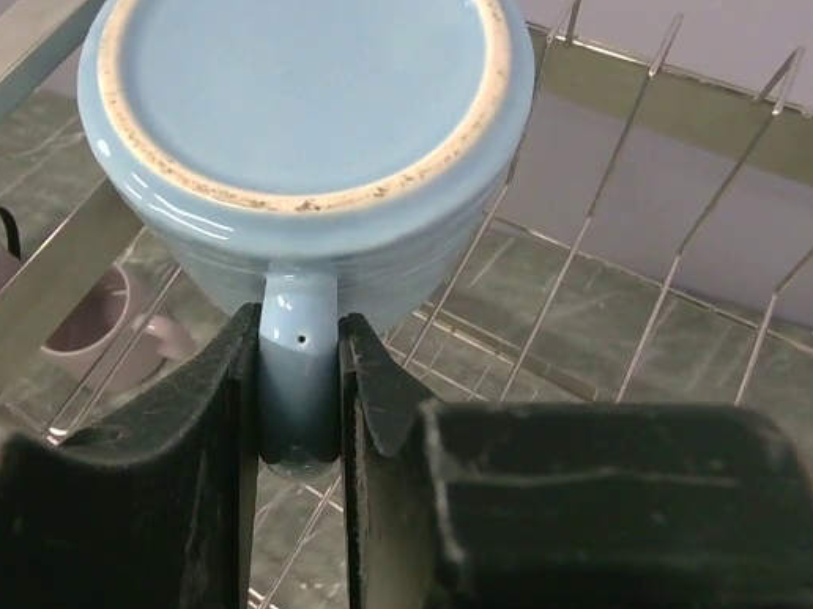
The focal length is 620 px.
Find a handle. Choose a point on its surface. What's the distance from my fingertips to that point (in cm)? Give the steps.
Where the fingertips would meet: at (317, 315), depth ≈ 14.9 cm
Handle: at (298, 328), depth ≈ 12.2 cm
Forward = object depth − fingertip depth = 12.2 − 14.9 = -2.7 cm
Right of the fingertips ≈ -0.3 cm
Down from the fingertips ≈ -0.1 cm
Total distance = √(forward² + right² + down²) = √((-2.7)² + (-0.3)² + (-0.1)²) = 2.7 cm
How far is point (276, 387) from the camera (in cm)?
12.0
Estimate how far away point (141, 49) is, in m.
0.143
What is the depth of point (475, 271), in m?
0.568
